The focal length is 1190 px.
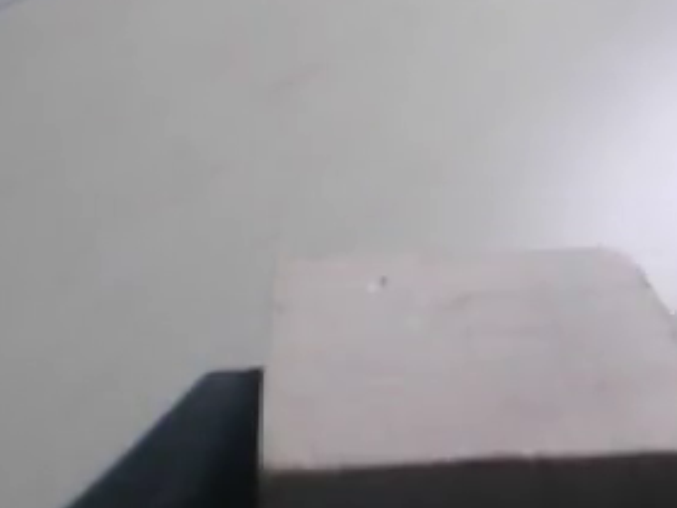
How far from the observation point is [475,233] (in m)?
0.59

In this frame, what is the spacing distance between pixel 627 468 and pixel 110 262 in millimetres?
450

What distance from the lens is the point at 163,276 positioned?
0.53m

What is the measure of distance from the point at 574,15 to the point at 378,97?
18.8 centimetres

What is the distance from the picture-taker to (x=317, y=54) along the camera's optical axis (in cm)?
67.3

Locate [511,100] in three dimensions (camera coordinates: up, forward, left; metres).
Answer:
(0.089, 0.679, -0.100)

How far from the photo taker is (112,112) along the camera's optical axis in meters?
0.60

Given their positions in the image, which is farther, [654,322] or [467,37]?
[467,37]

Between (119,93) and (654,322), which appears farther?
(119,93)

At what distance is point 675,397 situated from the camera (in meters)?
0.10

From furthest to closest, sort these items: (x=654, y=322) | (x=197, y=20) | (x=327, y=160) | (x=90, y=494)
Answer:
(x=197, y=20) > (x=327, y=160) > (x=654, y=322) > (x=90, y=494)

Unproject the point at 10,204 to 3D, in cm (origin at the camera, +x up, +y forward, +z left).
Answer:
(2.3, 54.6, 14.3)

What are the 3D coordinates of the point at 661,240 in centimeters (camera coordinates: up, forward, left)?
(0.6, 61.0, -16.8)

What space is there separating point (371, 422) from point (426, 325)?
18 mm

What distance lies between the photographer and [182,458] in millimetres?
100

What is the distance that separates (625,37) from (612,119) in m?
0.10

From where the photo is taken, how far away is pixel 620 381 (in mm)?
106

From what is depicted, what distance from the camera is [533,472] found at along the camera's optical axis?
0.10 meters

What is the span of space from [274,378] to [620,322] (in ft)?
0.11

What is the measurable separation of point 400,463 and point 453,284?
3.3 centimetres

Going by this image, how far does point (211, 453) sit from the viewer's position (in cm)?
10.0

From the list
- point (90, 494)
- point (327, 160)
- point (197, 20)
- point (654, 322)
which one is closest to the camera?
point (90, 494)

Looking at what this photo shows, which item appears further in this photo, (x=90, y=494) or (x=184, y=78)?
(x=184, y=78)
